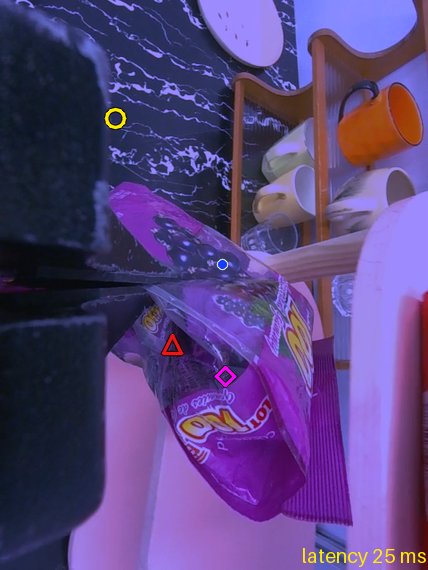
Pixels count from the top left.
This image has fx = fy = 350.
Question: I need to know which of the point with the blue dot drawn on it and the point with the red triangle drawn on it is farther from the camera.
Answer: the point with the blue dot drawn on it

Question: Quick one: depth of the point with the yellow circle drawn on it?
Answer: around 48.2 cm

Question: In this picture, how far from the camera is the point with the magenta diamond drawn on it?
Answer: around 11.4 cm

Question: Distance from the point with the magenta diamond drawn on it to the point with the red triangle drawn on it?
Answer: around 2.3 cm

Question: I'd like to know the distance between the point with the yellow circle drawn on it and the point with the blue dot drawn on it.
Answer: around 41.5 cm

